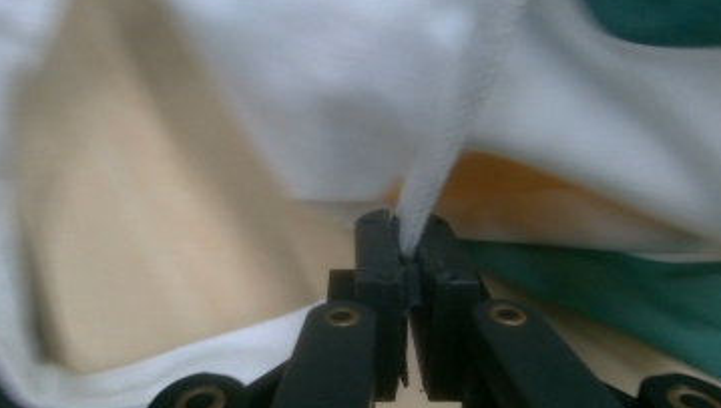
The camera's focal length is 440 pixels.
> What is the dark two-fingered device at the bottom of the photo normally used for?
Gripping and holding objects
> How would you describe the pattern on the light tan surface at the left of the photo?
Plain, with no distinct pattern
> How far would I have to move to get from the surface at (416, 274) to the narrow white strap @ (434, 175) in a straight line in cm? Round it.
2 centimetres
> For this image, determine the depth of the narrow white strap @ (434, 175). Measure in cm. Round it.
9 centimetres
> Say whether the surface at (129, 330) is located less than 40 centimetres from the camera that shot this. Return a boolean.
True
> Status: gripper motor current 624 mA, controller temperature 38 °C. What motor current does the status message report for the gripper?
624 mA
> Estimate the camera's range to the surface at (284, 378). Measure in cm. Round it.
6 centimetres
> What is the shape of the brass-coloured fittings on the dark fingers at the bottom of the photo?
They are round and ring-like.
